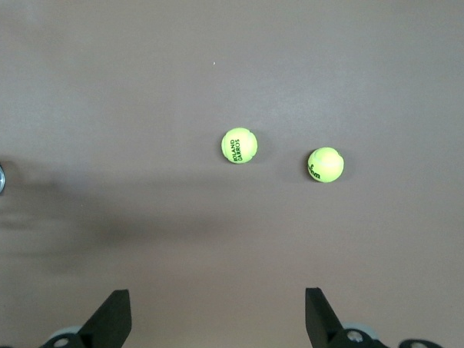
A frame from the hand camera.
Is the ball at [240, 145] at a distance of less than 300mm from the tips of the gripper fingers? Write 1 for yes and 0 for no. 0
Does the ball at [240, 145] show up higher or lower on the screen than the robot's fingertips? higher
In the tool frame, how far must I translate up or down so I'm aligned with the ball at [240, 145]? up by 88mm
